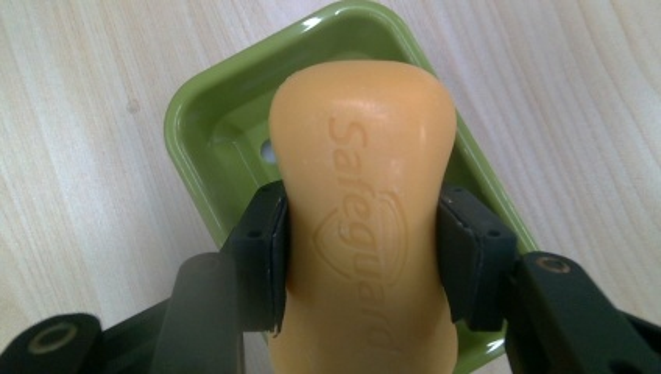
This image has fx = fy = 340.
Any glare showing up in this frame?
Yes, there are small bright reflections on the glossy rim of the dish.
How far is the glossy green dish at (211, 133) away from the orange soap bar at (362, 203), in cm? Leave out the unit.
7.9
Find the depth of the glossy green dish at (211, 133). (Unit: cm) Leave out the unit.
12.9
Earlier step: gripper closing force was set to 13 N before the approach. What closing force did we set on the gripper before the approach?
The closing force was set to 13 N.
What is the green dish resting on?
It's resting on a light wood-grain surface.
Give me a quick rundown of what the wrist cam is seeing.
A black two-finger gripper has its jaws on either side of an orange bar of soap embossed with 'Safeguard'. Behind the bar is a glossy green dish with rounded corners. The dish is on a light wood-grain surface.
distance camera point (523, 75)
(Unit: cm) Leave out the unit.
14.9
